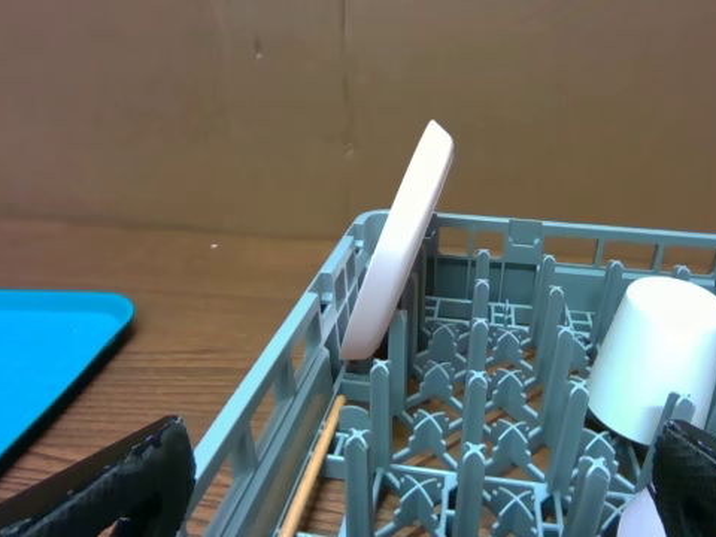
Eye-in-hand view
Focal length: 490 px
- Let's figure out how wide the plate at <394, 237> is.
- 24 mm.
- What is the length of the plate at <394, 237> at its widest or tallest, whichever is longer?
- 154 mm.
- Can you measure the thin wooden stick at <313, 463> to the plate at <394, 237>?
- 141 mm.
